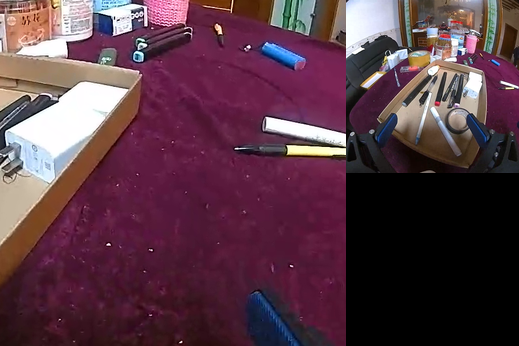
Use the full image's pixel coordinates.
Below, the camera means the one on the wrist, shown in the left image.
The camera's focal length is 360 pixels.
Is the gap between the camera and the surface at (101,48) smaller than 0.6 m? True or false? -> True.
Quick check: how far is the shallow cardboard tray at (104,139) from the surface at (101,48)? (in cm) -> 26.2 cm.
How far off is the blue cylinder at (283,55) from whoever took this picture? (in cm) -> 50.8 cm.
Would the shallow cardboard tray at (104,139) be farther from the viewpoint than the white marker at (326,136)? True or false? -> False.
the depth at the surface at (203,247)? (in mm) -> 205 mm.
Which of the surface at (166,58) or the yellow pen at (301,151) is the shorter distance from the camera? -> The yellow pen at (301,151).
